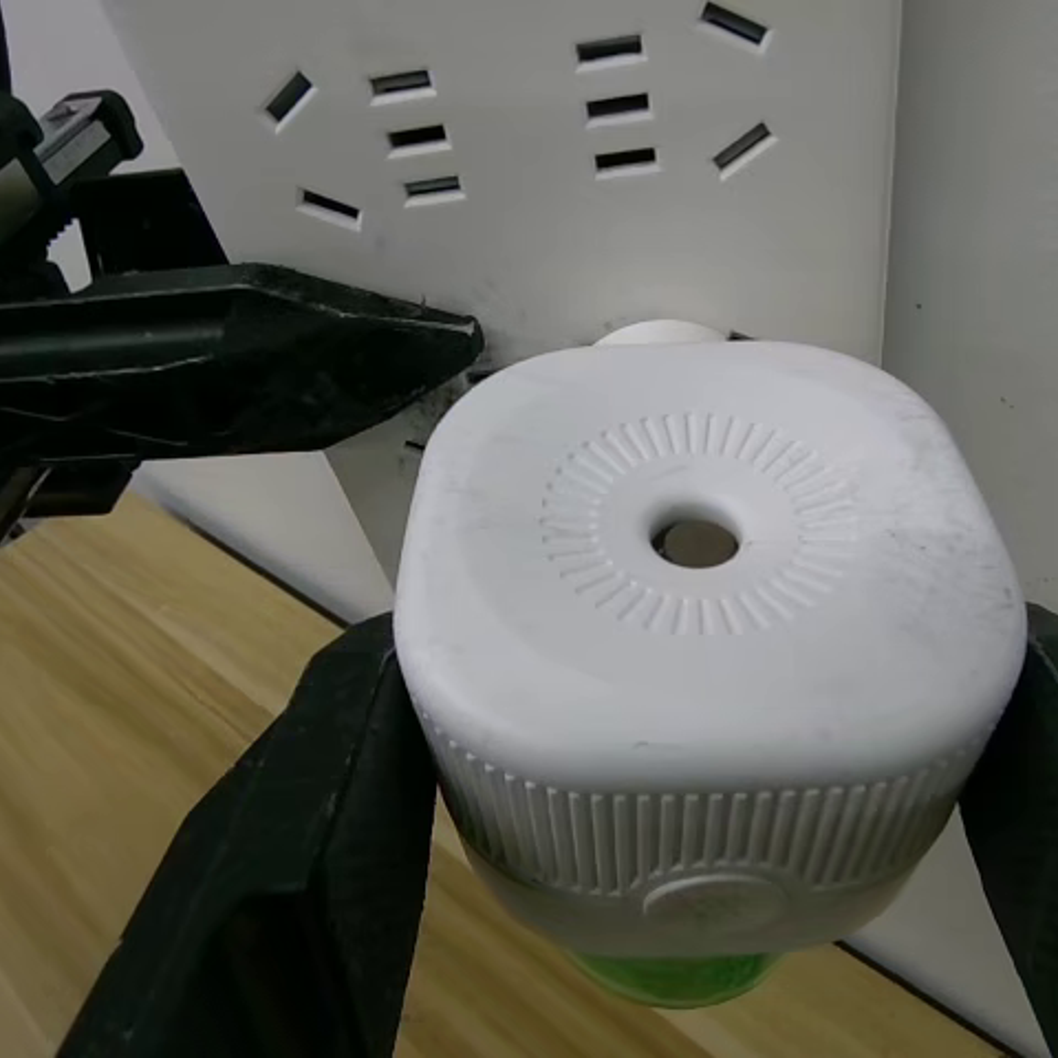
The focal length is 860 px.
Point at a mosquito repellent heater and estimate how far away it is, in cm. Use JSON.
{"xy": [706, 605], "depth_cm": 7.3}
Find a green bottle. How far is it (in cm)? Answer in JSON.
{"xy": [668, 977], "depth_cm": 9.2}
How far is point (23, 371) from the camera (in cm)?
11.4
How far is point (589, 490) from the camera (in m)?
0.083
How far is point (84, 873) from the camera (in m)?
0.352
